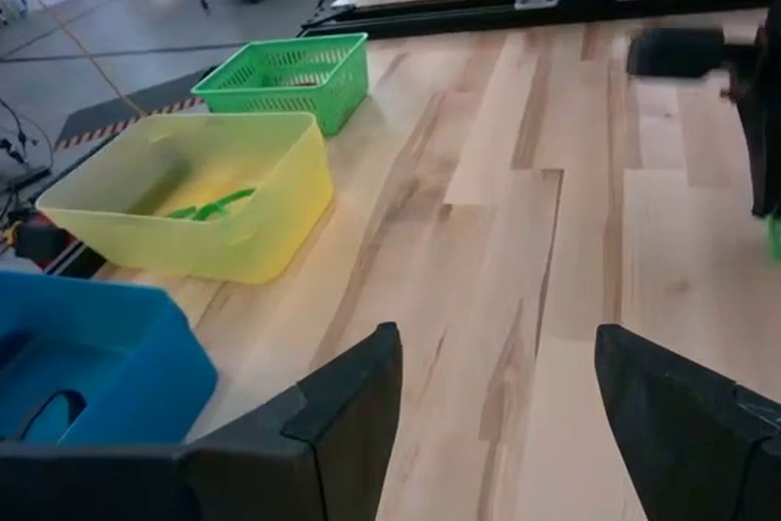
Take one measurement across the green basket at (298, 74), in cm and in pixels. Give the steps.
Actual size ~ 17.0 cm
Edge pixels: (192, 90), (367, 83)
Size in the image = sqrt((367 - 192)**2 + (90 - 83)**2) = 175 px
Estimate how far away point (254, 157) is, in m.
0.411
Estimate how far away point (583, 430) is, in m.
0.228
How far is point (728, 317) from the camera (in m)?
0.255
